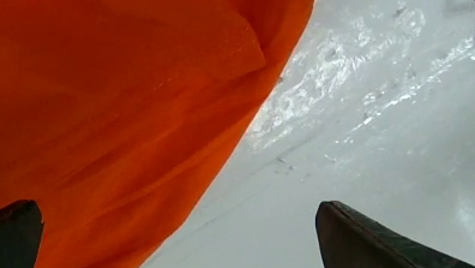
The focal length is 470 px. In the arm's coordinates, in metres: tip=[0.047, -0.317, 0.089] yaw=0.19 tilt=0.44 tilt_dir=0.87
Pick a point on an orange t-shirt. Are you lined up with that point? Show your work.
Orange t-shirt: at (65, 36)
Going straight down, the gripper lands at: (124, 105)
Error right in the image ≈ -0.020 m
Error up in the image ≈ 0.035 m
Image right, in the arm's axes = (cos(yaw), sin(yaw)) = (cos(0.19), sin(0.19)) = (0.982, 0.189)
Image up, in the arm's axes = (-sin(yaw), cos(yaw)) = (-0.189, 0.982)
Move = error right × image right + error up × image up = -0.020 × (0.982, 0.189) + 0.035 × (-0.189, 0.982) = (-0.026, 0.031) m
New position = tip + move = (0.047, -0.317) + (-0.026, 0.031) = (0.021, -0.286) m
Distance to move = √((-0.026)² + 0.031²) = 0.040 m
Lined up (within 0.02 m)? 0.040 ≥ 0.02, so no
